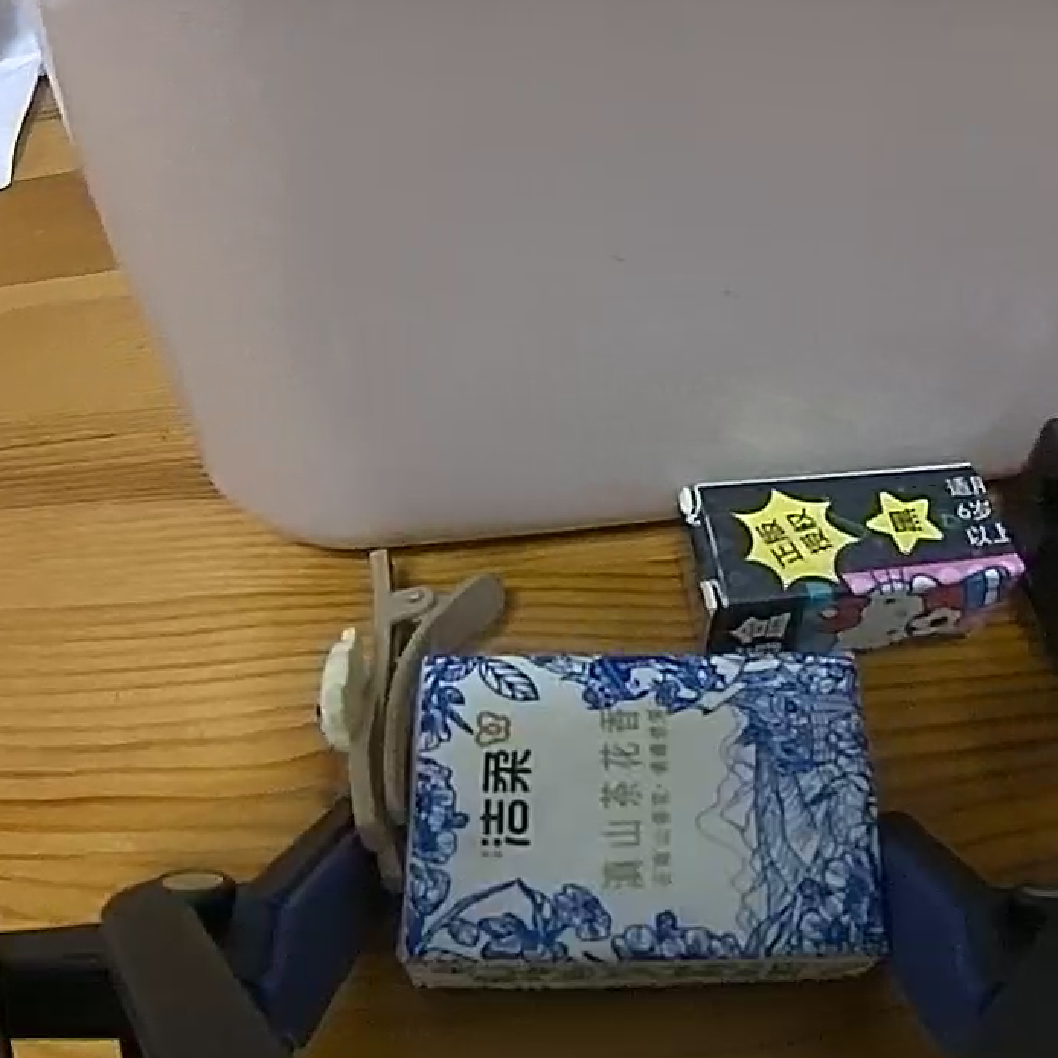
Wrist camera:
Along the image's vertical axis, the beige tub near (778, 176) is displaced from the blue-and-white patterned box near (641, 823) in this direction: up.
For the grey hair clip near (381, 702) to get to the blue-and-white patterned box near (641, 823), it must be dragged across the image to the right.
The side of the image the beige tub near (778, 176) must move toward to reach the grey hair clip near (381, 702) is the left.
